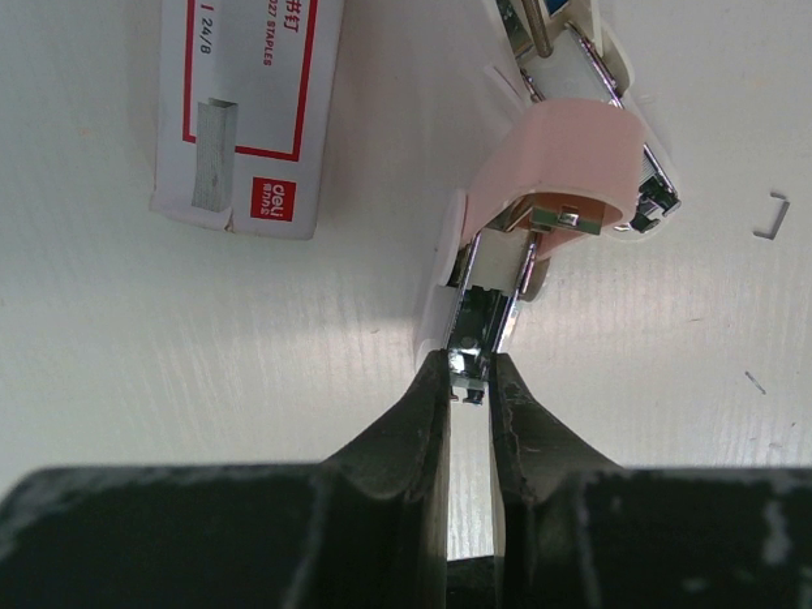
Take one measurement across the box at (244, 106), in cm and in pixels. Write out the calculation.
Actual span ≈ 3.7 cm
Endpoints: (161, 102), (327, 111)
Span in the image = √((327 - 161)² + (111 - 102)²) = 166 px
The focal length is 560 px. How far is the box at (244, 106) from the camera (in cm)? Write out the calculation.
Distance from the camera = focal length × actual span / span in the image = 560 × 3.7 / 166 = 12.5 cm
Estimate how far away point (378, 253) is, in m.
0.161
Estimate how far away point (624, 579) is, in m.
0.032
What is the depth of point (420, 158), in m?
0.152
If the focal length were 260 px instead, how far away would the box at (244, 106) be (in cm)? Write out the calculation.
Distance from the camera = focal length × actual span / span in the image = 260 × 3.7 / 166 = 5.8 cm
